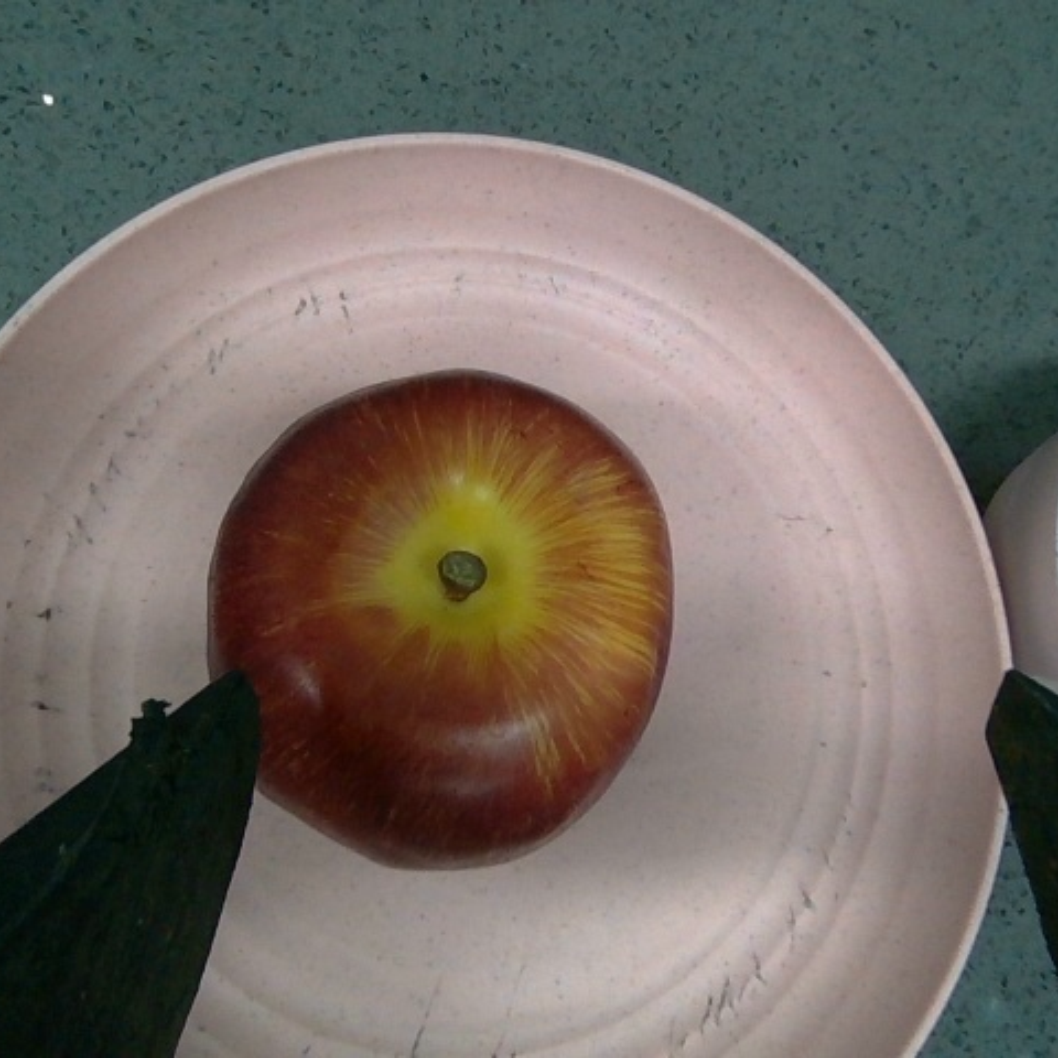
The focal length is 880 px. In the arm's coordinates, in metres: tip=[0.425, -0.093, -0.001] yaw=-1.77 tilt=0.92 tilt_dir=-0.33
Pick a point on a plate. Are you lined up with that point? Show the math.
Plate: at (772, 887)
Where the gripper would land if lowered straight down: (582, 732)
Gap right in the image ≈ 0.062 m
Gap up in the image ≈ -0.018 m
Image right, in the arm's axes = (cos(yaw), sin(yaw)) = (cos(-1.77), sin(-1.77)) = (-0.198, -0.980)
Image up, in the arm's axes = (-sin(yaw), cos(yaw)) = (0.980, -0.198)
Move = gap right × image right + gap up × image up = 0.062 × (-0.198, -0.980) + (-0.018) × (0.980, -0.198) = (-0.030, -0.057) m
New position = tip + move = (0.425, -0.093) + (-0.030, -0.057) = (0.395, -0.150) m
Length of the move = √((-0.030)² + (-0.057)²) = 0.064 m
Lined up (within 0.02 m)? 0.064 ≥ 0.02, so no
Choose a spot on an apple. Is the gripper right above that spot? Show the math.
Apple: at (439, 585)
Where the gripper would land if lowered straight down: (582, 732)
Gap right in the image ≈ -0.020 m
Gap up in the image ≈ 0.019 m
Image right, in the arm's axes = (cos(yaw), sin(yaw)) = (cos(-1.77), sin(-1.77)) = (-0.198, -0.980)
Image up, in the arm's axes = (-sin(yaw), cos(yaw)) = (0.980, -0.198)
Move = gap right × image right + gap up × image up = -0.020 × (-0.198, -0.980) + 0.019 × (0.980, -0.198) = (0.023, 0.016) m
New position = tip + move = (0.425, -0.093) + (0.023, 0.016) = (0.448, -0.077) m
Length of the move = √(0.023² + 0.016²) = 0.028 m
Lined up (within 0.02 m)? 0.028 ≥ 0.02, so no
